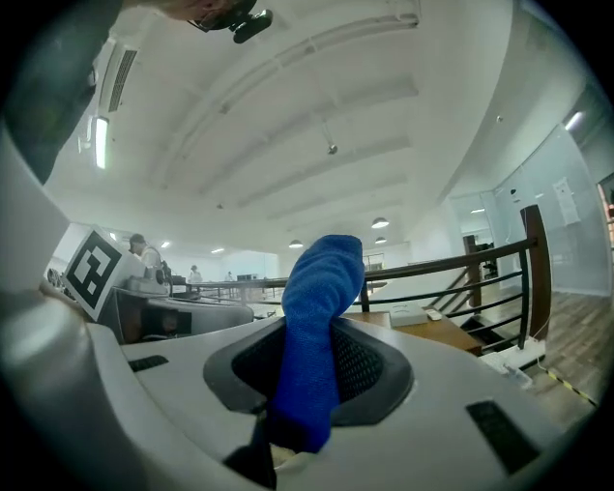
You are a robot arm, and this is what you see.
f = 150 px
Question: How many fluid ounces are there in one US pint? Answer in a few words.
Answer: 16 US fluid ounces

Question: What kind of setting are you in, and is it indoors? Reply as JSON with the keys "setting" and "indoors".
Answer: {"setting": "large open room with a white ceiling", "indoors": true}

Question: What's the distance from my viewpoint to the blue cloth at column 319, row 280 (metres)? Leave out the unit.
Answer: 0.10

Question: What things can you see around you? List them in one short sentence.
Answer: I can see a fuzzy piece of fabric, a black-and-white square tag, a railing with wooden posts, ceiling lights and some people.

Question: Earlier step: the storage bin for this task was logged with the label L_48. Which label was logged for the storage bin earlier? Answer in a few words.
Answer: Label L_48

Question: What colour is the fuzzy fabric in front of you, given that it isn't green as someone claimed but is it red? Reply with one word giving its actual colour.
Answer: Blue

